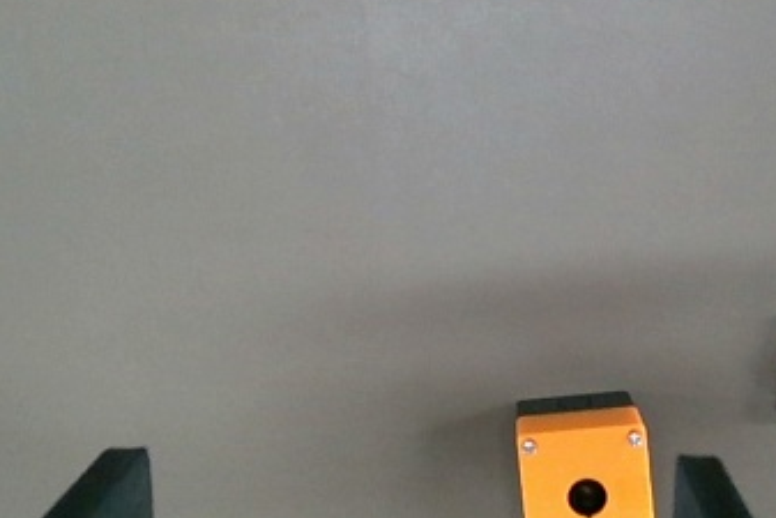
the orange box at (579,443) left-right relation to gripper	Right.
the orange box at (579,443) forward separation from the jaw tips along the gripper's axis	0.318 m.
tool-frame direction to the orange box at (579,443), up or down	Down.
